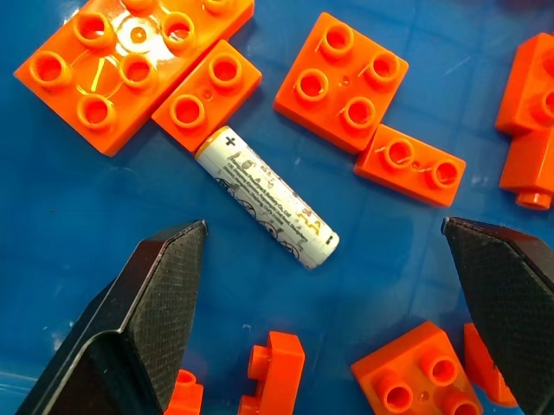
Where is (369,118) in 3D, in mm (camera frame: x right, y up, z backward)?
(30, 28, -105)

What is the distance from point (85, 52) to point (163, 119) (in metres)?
0.027

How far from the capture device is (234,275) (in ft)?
0.365

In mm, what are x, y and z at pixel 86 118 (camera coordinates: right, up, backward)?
(-50, 24, -91)

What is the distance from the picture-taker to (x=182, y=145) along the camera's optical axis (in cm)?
10.6

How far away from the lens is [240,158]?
0.099m

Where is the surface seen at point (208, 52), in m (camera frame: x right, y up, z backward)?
(-0.019, 0.046, -0.101)

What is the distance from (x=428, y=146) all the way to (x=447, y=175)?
13 millimetres

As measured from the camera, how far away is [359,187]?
0.117 metres

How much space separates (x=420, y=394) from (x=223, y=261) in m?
0.075

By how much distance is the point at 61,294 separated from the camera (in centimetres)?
10.3

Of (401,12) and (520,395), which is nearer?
(520,395)

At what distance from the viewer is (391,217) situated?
0.390 ft

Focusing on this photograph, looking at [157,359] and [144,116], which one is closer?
[157,359]

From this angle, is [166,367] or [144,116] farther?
[144,116]

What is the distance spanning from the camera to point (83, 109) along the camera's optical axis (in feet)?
0.296

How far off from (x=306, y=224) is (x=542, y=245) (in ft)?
0.186

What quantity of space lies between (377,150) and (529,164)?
0.182ft

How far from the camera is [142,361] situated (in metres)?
0.061

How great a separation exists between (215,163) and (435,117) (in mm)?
80

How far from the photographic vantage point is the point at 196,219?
11.0 cm
